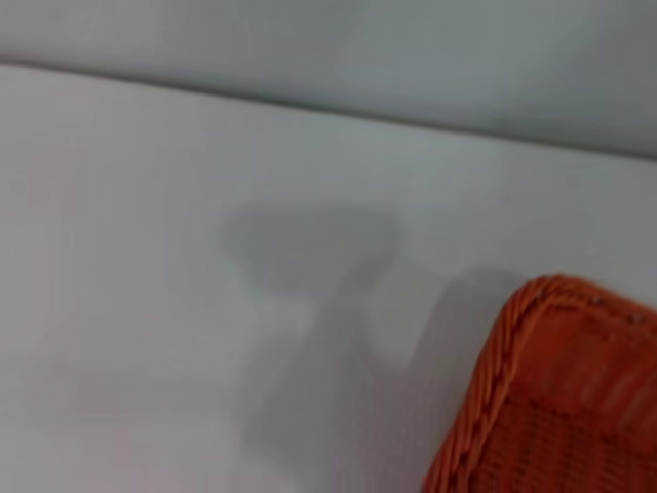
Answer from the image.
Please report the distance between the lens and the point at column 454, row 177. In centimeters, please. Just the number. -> 40.8
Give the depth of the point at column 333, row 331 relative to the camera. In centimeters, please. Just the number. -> 35.7
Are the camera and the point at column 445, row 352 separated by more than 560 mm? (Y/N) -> N
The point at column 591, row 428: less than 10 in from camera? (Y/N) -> N
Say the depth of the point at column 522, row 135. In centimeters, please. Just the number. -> 45.0
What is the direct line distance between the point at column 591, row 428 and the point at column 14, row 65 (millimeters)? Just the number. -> 416
